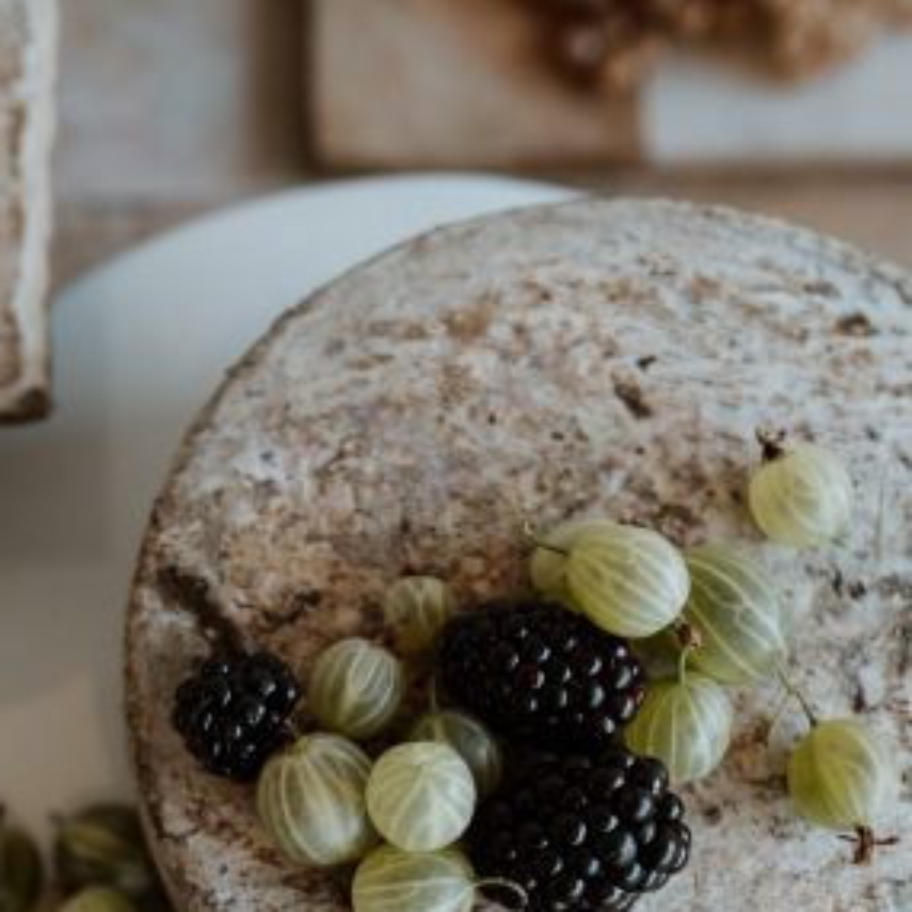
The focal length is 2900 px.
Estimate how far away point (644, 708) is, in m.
0.487
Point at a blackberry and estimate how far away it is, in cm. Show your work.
Position in the image: (580, 836)
Edges: (475, 865), (683, 811)
Span in pixels = √((683 - 475)² + (865 - 811)²) = 215 px
Actual span ≈ 3.5 cm
Depth = focal length × actual span / span in pixels = 2900 × 3.5 / 215 = 47.2 cm
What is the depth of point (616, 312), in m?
0.516
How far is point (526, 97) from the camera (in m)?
0.690
